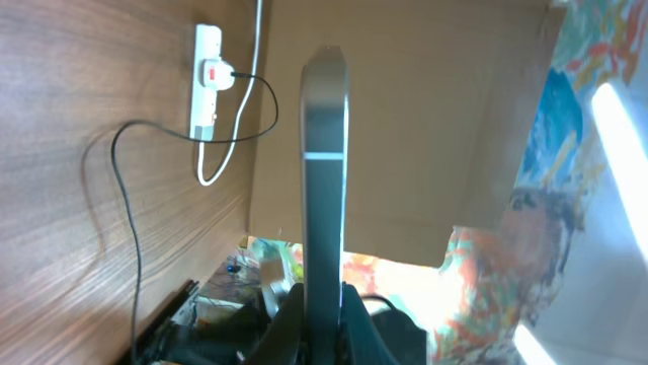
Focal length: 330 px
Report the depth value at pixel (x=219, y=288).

259.8 cm

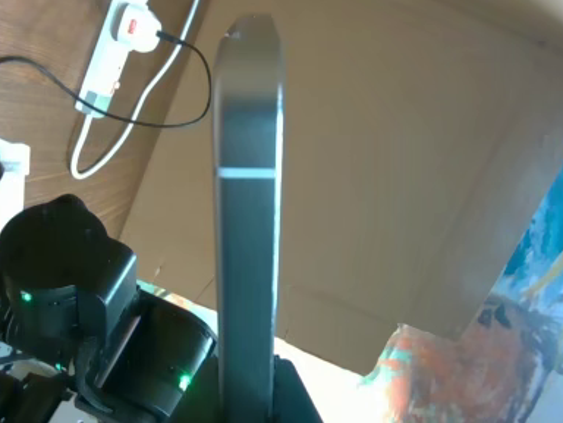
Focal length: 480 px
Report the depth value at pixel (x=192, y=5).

85.2 cm

